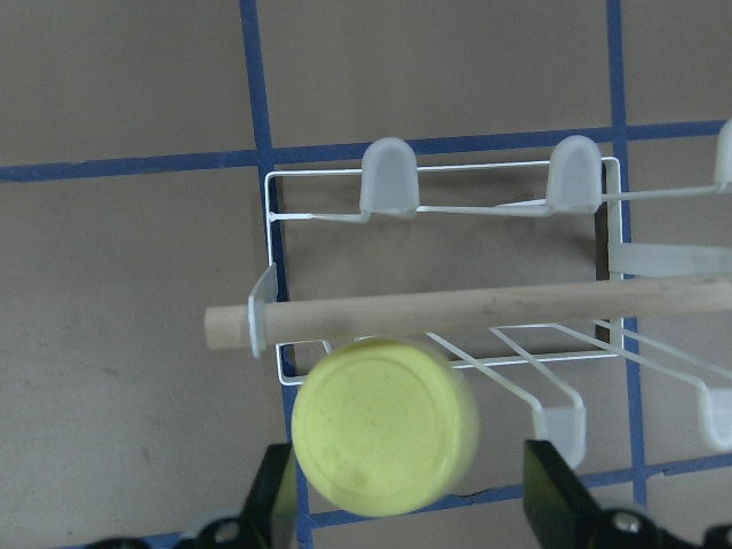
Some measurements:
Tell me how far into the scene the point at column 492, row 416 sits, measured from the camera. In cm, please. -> 36.1 centimeters.
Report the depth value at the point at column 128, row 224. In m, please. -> 0.326 meters.
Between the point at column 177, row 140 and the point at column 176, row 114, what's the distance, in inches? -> 0.6 inches.
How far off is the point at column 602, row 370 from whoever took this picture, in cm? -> 36.9 centimeters.
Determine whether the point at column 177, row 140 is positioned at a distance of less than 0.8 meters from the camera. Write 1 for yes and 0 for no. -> 1
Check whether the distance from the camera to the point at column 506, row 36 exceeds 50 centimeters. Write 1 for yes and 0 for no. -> 0
